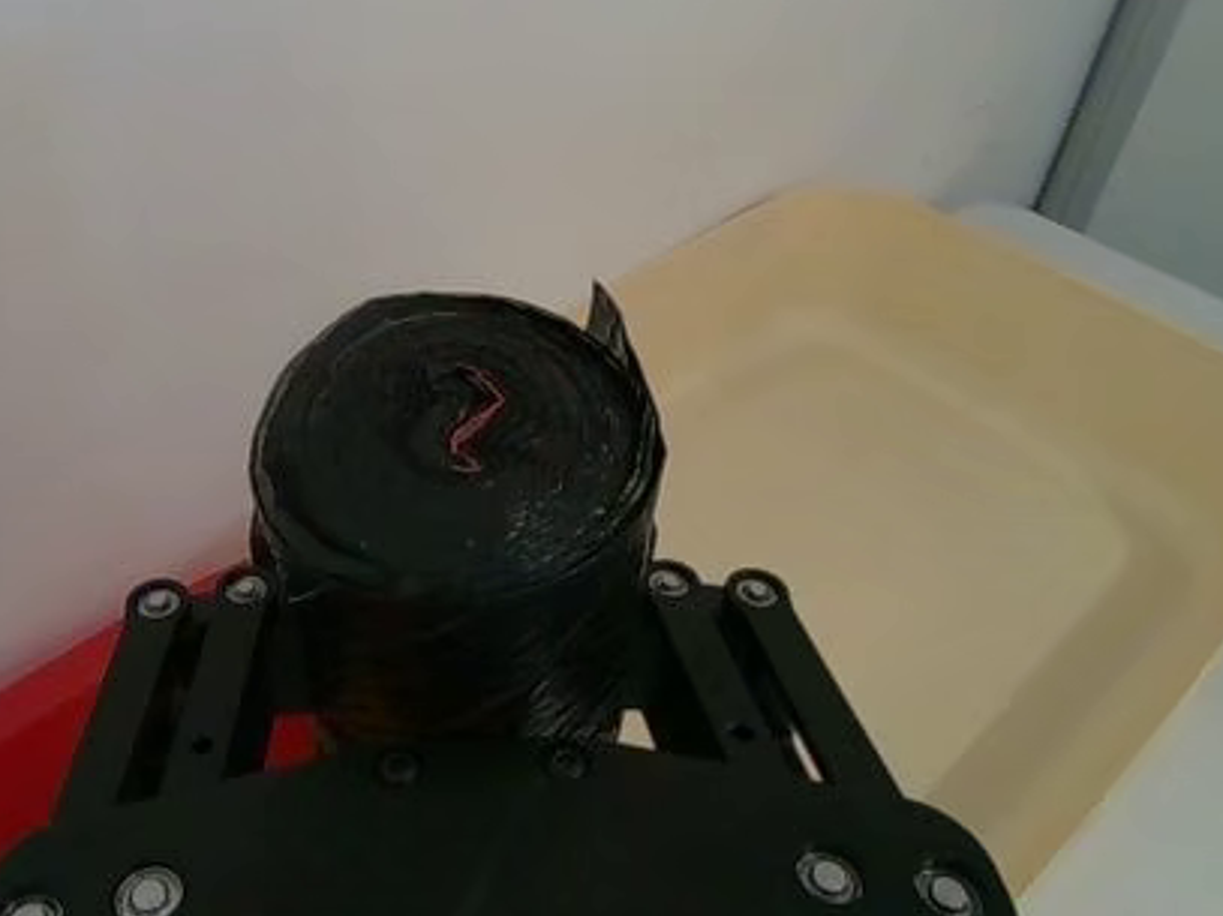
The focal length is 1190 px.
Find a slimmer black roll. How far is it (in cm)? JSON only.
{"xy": [455, 445], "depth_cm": 14.6}
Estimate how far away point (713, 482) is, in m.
0.521
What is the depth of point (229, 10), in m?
0.303
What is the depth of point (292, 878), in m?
0.107
